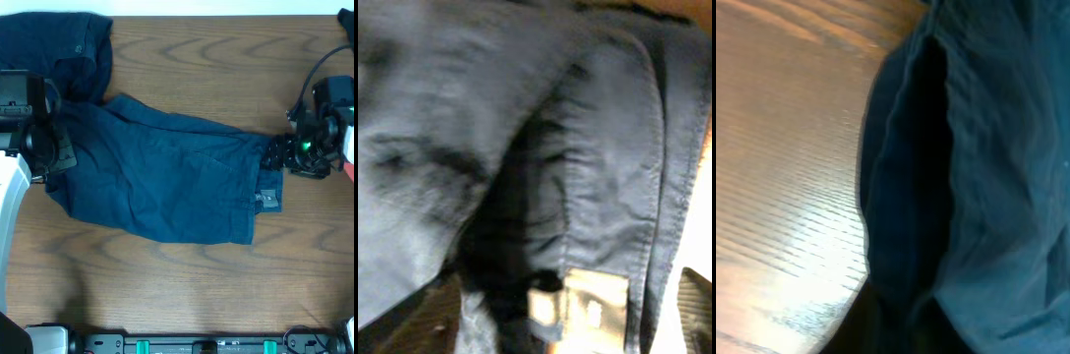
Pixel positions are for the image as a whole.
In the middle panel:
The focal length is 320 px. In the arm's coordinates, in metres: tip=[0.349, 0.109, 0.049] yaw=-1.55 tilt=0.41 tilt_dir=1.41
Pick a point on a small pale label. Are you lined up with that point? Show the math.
Small pale label: at (593, 307)
Going straight down, the gripper lands at: (617, 213)
Error right in the picture ≈ -0.007 m
Error up in the picture ≈ -0.052 m
Picture right, in the arm's axes = (cos(yaw), sin(yaw)) = (cos(-1.55), sin(-1.55)) = (0.021, -1.000)
Picture up, in the arm's axes = (-sin(yaw), cos(yaw)) = (1.000, 0.021)
Move = error right × picture right + error up × picture up = -0.007 × (0.021, -1.000) + (-0.052) × (1.000, 0.021) = (-0.052, 0.006) m
New position = tip + move = (0.349, 0.109) + (-0.052, 0.006) = (0.297, 0.115) m
Length of the move = √((-0.052)² + 0.006²) = 0.052 m
Lined up (within 0.02 m)? 0.052 ≥ 0.02, so no
